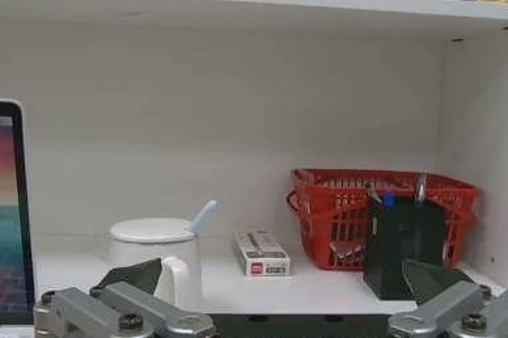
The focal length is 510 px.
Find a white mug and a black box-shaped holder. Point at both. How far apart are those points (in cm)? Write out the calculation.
White mug: pixel (166, 240), depth ≈ 45.7 cm
Black box-shaped holder: pixel (405, 225), depth ≈ 57.7 cm
Difference across the image ≈ 24.7 cm
Depth difference = 57.7 − 45.7 = 12.0 cm
Straight-line distance = √(difference across the image² + depth difference²) = √(24.7² + 12.0²) = 27.5 cm
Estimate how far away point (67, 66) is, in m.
0.776
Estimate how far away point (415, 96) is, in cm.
83.7
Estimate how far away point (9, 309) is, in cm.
44.4
